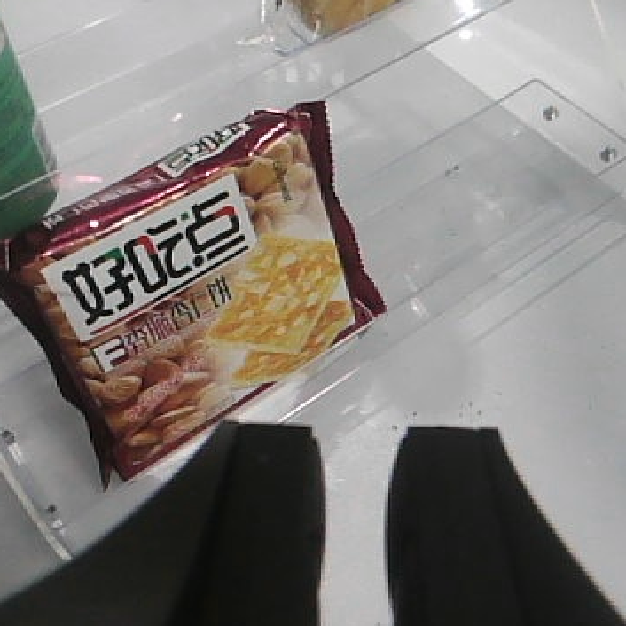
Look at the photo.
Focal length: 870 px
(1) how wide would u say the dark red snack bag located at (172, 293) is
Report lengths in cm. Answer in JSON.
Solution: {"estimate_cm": 13.3}
